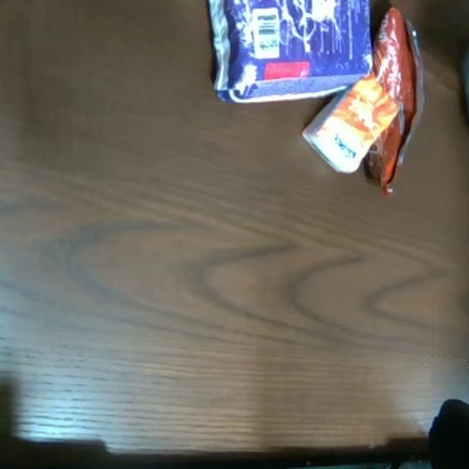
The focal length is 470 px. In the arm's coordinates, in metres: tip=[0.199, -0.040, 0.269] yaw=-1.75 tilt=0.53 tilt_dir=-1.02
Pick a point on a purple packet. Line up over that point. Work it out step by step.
Purple packet: pixel (294, 43)
Where the gripper would land: (54, 265)
Gap right in the image ≈ 0.169 m
Gap up in the image ≈ 0.166 m
Image right, in the arm's axes = (cos(yaw), sin(yaw)) = (cos(-1.75), sin(-1.75)) = (-0.178, -0.984)
Image up, in the arm's axes = (-sin(yaw), cos(yaw)) = (0.984, -0.178)
Move = gap right × image right + gap up × image up = 0.169 × (-0.178, -0.984) + 0.166 × (0.984, -0.178) = (0.133, -0.196) m
New position = tip + move = (0.199, -0.040) + (0.133, -0.196) = (0.332, -0.236) m
Length of the move = √(0.133² + (-0.196)²) = 0.237 m
Already lined up (within 0.02 m)? 0.237 ≥ 0.02, so no
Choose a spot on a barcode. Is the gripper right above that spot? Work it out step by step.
Barcode: pixel (265, 22)
Where the gripper would land: (54, 265)
Gap right in the image ≈ 0.145 m
Gap up in the image ≈ 0.179 m
Image right, in the arm's axes = (cos(yaw), sin(yaw)) = (cos(-1.75), sin(-1.75)) = (-0.178, -0.984)
Image up, in the arm's axes = (-sin(yaw), cos(yaw)) = (0.984, -0.178)
Move = gap right × image right + gap up × image up = 0.145 × (-0.178, -0.984) + 0.179 × (0.984, -0.178) = (0.150, -0.175) m
New position = tip + move = (0.199, -0.040) + (0.150, -0.175) = (0.349, -0.215) m
Length of the move = √(0.150² + (-0.175)²) = 0.230 m
Lined up (within 0.02 m)? 0.230 ≥ 0.02, so no
